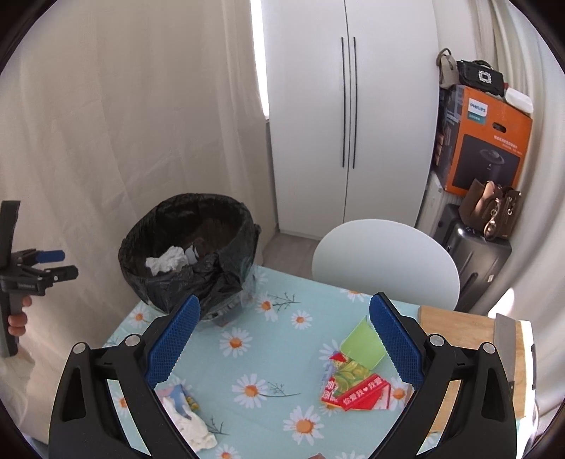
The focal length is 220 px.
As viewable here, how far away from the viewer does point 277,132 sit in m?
1.258

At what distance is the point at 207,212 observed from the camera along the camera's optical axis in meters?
0.444

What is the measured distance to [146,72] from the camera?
44.5 centimetres

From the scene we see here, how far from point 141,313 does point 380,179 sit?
1.292 m

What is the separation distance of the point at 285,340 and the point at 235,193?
865 millimetres

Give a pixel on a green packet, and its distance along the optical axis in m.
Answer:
[356, 374], 0.253 m

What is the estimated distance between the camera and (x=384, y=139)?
3.358 feet

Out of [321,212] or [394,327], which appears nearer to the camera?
[394,327]

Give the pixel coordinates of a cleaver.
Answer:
(505, 339)

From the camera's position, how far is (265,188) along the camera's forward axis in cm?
141.0

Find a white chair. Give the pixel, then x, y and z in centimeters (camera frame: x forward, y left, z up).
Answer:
(385,261), at (48.1, -25.0, -6.4)

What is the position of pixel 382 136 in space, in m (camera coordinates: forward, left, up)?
(1.015, -0.555, 0.542)

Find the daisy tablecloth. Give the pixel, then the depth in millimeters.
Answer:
(268, 356), 334 millimeters

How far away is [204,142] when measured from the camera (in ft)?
2.628

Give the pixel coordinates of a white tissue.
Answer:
(193, 430)

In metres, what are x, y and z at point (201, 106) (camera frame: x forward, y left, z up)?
(0.719, 0.320, 0.512)

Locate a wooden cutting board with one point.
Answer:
(469, 332)

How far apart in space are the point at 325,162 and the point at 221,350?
1.179 metres

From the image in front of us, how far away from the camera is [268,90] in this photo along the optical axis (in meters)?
1.097

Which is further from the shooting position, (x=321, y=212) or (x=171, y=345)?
(x=321, y=212)

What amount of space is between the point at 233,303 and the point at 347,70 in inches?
46.69

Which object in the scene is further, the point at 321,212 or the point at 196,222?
the point at 321,212

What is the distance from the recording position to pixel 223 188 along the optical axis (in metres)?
0.986
